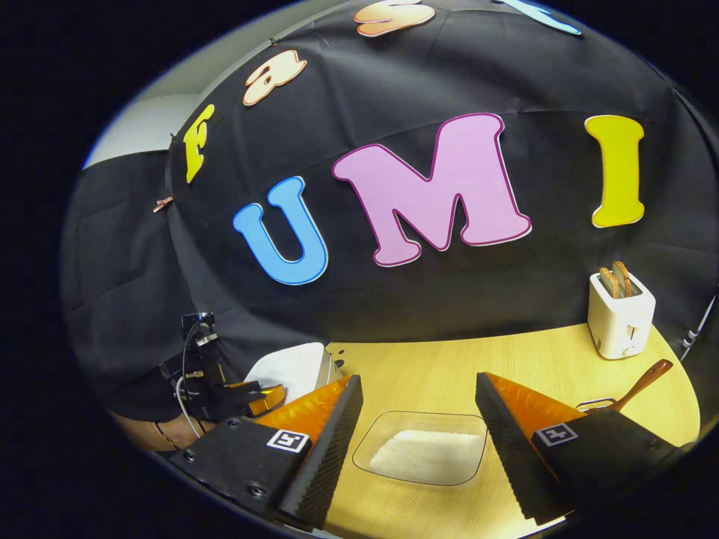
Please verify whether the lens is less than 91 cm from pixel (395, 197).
Yep
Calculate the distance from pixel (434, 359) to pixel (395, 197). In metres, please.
0.533 m
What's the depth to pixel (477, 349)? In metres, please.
0.606 m
